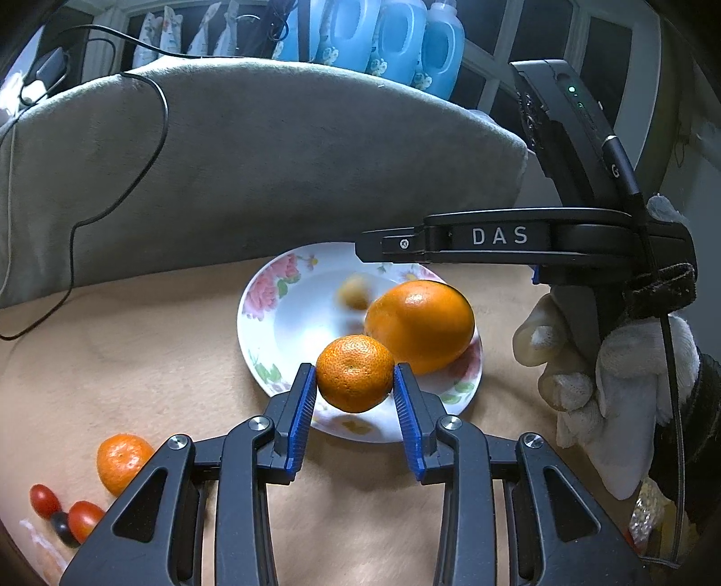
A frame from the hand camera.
distance from the flowered white plate @ column 265, row 316 to the large orange @ column 418, row 326 is roughly 4.1 inches
Of point column 479, row 504 and the large orange @ column 418, row 326, the camera is farther from the large orange @ column 418, row 326.
The scene depth at the small yellowish fruit @ column 355, row 293 is 9.3 inches.
The flowered white plate @ column 265, row 316 has a depth from the camera of 7.4 inches.
Between point column 309, row 140 and the small mandarin @ column 353, row 376, the object deeper in the scene is point column 309, row 140.
Relative to the camera, point column 461, row 349 sits at a depth of 6.7 inches.
